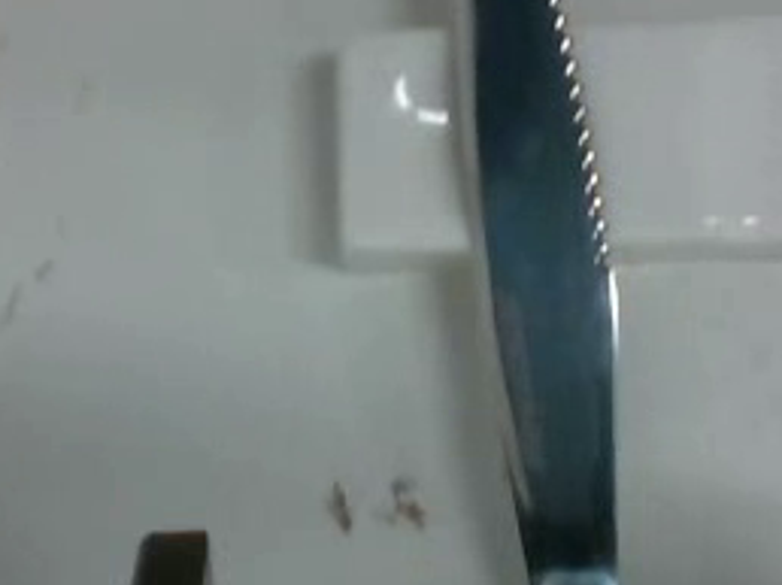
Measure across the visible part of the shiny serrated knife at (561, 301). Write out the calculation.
Real size: about 1.6 cm
Edge pixels: (489, 312), (612, 294)
Apparent size = sqrt((612 - 489)^2 + (312 - 294)^2) = 124 px
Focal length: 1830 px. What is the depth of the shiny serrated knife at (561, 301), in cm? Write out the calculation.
Distance = focal length * real size / apparent size = 1830 * 1.6 / 124 = 23.6 cm
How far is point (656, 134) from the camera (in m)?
0.242
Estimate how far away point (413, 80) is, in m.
0.248
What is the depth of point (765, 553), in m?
0.250
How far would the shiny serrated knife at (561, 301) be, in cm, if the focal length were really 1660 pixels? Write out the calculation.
Distance = focal length * real size / apparent size = 1660 * 1.6 / 124 = 21.4 cm
